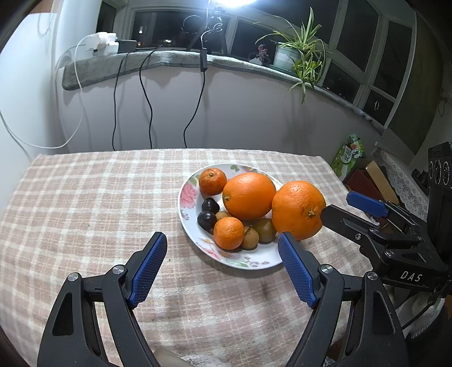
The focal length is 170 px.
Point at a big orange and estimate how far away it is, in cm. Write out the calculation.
Position in the image: (248, 194)
Opposite edges: (248, 172), (250, 219)
Apparent size = √((250 - 248)² + (219 - 172)²) = 47 px
Real size ≈ 6.1 cm
Depth = focal length · real size / apparent size = 170 · 6.1 / 47 = 22.1 cm
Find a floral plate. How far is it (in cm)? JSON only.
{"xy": [265, 256], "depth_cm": 19.2}
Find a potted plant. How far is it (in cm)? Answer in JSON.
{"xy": [302, 54], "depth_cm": 34.1}
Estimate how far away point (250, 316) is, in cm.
15.4
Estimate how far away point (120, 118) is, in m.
0.42
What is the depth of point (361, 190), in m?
0.65
